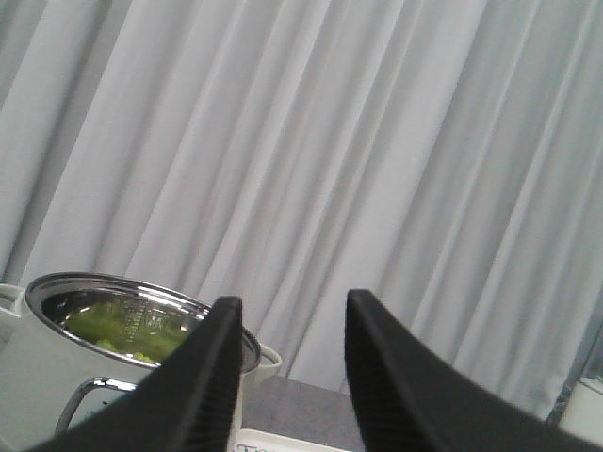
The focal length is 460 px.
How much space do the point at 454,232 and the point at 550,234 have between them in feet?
0.75

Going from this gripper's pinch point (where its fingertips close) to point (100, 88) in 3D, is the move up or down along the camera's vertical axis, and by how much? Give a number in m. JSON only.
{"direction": "up", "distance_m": 0.213}

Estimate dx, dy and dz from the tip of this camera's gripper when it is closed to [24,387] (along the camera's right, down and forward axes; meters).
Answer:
(-0.212, 0.114, 0.252)

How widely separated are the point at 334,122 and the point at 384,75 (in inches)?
4.93

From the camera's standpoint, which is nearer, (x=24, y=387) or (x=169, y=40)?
(x=24, y=387)

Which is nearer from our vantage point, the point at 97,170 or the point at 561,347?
the point at 97,170

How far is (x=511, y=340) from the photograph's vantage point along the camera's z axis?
38.42 inches

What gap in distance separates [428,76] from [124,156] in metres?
0.55

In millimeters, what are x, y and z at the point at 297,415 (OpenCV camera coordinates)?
(9, 315, 705)

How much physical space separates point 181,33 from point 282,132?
0.754 ft

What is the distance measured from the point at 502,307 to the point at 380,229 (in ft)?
1.10

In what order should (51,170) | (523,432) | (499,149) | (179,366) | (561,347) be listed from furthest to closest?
(561,347)
(499,149)
(51,170)
(179,366)
(523,432)

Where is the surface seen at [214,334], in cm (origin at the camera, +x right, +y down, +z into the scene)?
(-1.5, 2.6, 9.4)

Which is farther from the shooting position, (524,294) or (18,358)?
(524,294)

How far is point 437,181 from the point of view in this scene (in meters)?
0.90

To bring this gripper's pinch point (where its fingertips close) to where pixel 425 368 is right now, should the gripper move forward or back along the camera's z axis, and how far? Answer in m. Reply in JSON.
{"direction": "back", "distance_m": 0.041}

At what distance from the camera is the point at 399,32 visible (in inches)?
33.05

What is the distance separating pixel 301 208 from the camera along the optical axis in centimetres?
83.5

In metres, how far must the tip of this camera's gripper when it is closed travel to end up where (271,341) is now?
0.79

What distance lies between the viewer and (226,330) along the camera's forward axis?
0.10 metres

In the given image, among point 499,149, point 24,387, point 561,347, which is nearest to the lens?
point 24,387

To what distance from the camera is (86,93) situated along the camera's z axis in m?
0.75

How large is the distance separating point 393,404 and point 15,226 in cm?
79.6

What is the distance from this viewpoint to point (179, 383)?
2.97 inches

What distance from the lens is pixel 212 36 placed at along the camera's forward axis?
2.552 ft

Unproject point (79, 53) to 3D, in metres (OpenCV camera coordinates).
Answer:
(-0.331, -0.240, 0.738)

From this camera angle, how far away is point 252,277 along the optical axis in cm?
83.7
